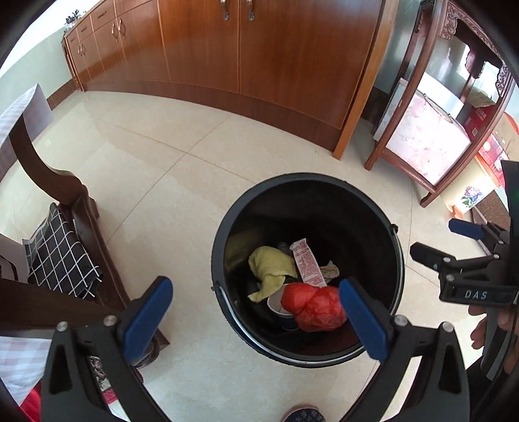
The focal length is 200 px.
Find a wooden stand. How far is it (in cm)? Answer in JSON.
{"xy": [407, 167], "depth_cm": 51.0}
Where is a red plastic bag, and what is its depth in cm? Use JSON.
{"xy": [313, 307], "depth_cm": 26.2}
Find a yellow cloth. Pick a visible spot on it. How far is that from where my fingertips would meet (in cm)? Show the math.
Where the fingertips would meet: at (253, 273), depth ≈ 13.1 cm
Yellow cloth: at (272, 266), depth ≈ 35.0 cm
Forward = object depth − fingertip depth = 35.0 − 13.1 = 21.9 cm
Right of the fingertips ≈ 3.4 cm
Down from the fingertips ≈ 4.5 cm
Total distance = √(forward² + right² + down²) = √(21.9² + 3.4² + 4.5²) = 22.6 cm
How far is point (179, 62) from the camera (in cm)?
57.9
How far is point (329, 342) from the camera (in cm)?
23.5
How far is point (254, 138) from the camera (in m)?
0.649
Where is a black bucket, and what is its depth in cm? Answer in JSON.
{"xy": [224, 227], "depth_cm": 22.2}
